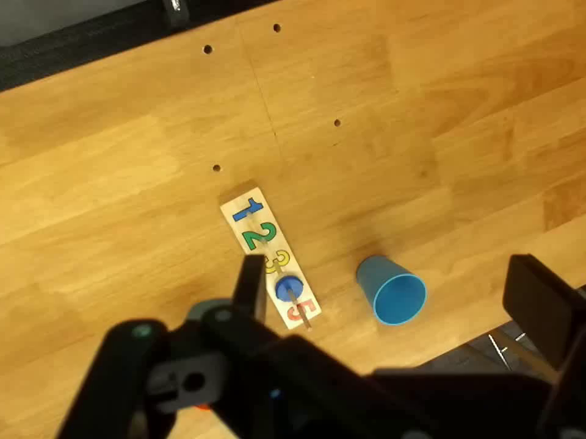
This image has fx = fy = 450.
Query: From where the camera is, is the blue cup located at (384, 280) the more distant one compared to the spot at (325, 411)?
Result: yes
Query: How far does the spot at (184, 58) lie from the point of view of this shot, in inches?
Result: The camera is 19 in from the spot at (184, 58).
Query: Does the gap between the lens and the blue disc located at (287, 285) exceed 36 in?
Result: no
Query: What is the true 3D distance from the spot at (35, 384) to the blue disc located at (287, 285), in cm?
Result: Just about 34 cm.
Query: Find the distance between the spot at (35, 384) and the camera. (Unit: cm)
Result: It's about 57 cm away.
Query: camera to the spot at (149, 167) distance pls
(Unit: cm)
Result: Looks like 52 cm.
